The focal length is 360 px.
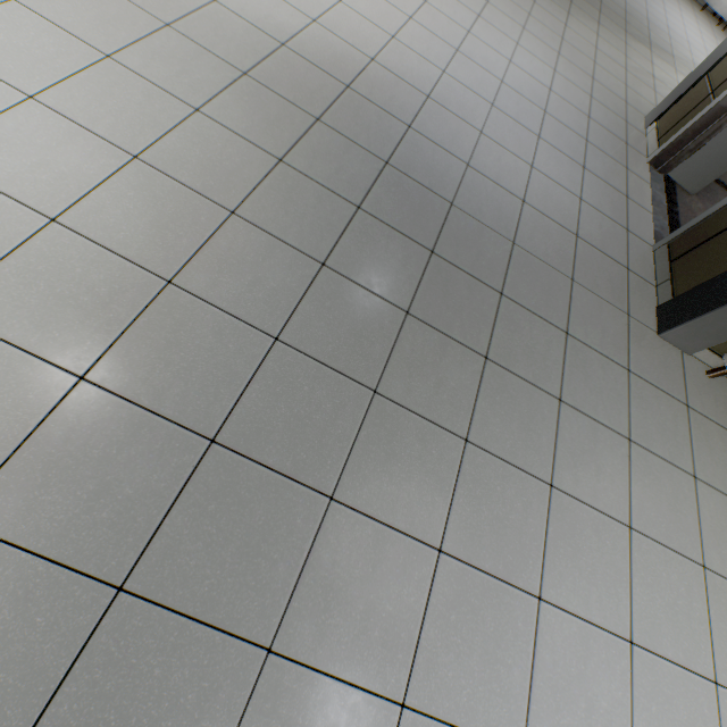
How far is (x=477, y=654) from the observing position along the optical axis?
1.37 m

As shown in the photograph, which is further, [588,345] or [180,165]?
[588,345]

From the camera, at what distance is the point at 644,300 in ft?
9.04

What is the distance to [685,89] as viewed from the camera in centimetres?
384

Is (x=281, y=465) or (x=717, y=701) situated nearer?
(x=281, y=465)

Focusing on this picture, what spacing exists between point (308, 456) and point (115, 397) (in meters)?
0.73

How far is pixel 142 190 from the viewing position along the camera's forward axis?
1666 mm

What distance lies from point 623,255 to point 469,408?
2.19 meters

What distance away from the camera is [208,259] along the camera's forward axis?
1.64 m

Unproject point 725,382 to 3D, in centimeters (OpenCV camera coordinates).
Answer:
(268, 14, 269)

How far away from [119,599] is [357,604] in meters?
0.76

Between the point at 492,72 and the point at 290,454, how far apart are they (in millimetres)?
3977

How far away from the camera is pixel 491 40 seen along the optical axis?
3703 millimetres

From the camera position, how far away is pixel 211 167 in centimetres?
185

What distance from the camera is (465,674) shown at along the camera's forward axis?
133cm

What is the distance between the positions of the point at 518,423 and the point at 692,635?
1258 mm

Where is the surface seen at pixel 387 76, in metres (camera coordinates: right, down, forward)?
(0.19, -2.18, 2.76)

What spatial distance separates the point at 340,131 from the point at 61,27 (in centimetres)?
150

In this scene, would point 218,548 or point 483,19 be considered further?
point 483,19

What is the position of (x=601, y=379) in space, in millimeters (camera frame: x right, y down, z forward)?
(1460, 101, 2230)

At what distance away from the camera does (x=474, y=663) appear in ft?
4.45

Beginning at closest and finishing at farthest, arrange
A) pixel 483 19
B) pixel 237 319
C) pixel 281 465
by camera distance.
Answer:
pixel 281 465 < pixel 237 319 < pixel 483 19

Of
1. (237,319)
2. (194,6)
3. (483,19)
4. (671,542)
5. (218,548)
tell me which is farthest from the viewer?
(483,19)
